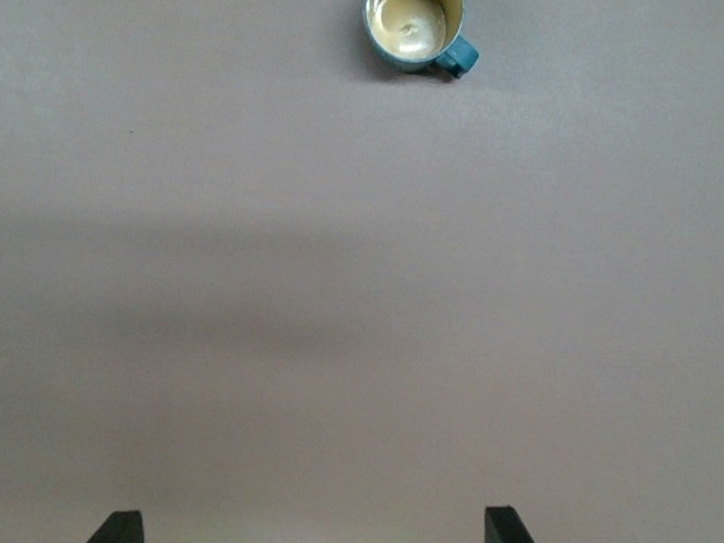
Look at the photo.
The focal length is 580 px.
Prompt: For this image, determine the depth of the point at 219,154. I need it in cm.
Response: ~59.7 centimetres

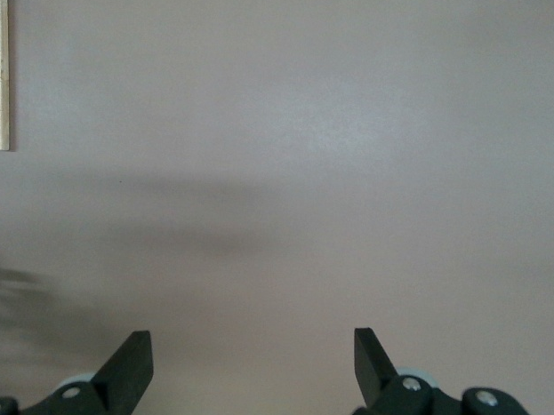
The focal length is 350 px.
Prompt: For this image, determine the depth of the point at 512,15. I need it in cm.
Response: ~53.6 centimetres

